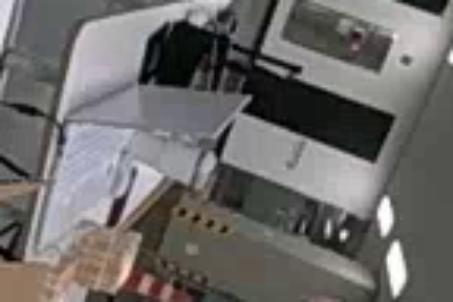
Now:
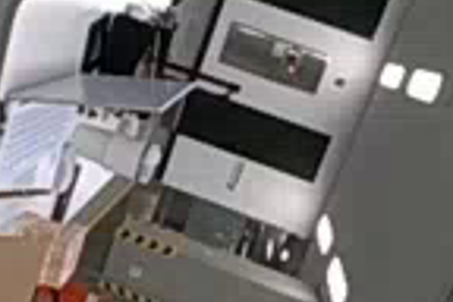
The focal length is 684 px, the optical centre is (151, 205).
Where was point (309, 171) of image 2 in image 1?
[372, 151]
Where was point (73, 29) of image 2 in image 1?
[132, 46]
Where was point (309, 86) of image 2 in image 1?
[374, 64]
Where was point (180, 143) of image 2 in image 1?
[240, 120]
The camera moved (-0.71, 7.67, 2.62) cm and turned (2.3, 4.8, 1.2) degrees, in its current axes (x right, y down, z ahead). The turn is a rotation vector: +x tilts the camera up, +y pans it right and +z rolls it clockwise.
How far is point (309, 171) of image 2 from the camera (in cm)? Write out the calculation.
Match in image 1: (372, 151)
Lens distortion: small
Without the rotation = (372, 151) rotated by (-2.3, -4.8, -1.2) degrees = (309, 176)
Shift in y = 176 - 171 = 5 px, too small to triangulate
Estimated depth: about 1078.8 cm
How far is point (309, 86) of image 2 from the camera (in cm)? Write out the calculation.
Match in image 1: (374, 64)
Lens distortion: small
Without the rotation = (374, 64) rotated by (-2.3, -4.8, -1.2) degrees = (308, 91)
Shift in y = 91 - 86 = 5 px, too small to triangulate
Estimated depth: about 1053.1 cm
